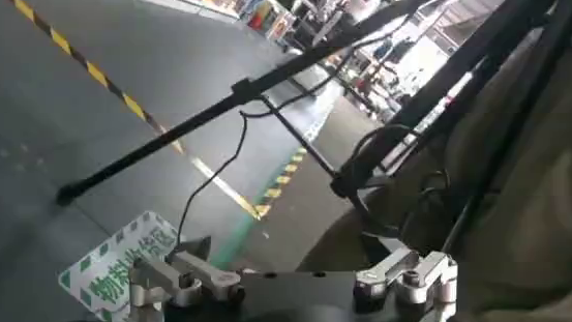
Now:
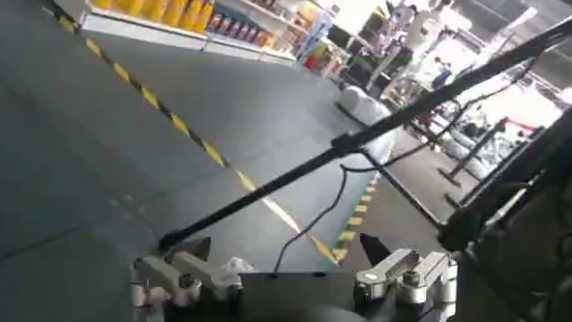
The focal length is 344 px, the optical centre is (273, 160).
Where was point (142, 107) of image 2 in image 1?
[52, 51]
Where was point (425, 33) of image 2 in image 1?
[366, 0]
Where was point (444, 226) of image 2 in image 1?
[336, 173]
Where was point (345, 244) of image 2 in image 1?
[270, 201]
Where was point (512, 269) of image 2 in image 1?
[396, 215]
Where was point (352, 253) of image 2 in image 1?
[278, 210]
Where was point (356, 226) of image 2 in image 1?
[284, 184]
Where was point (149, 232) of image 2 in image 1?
[48, 184]
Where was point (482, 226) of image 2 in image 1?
[369, 174]
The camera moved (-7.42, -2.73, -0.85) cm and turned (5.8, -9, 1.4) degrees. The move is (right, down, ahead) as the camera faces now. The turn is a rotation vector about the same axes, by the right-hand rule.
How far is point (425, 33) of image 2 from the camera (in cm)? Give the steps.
In image 1: (366, 0)
Lens distortion: small
Without the rotation = (366, 0) rotated by (-5.8, 9, -1.4) degrees = (418, 30)
Disparity in x = 418 - 425 = -7 px, too small to triangulate
Estimated depth ≈ 343.6 cm
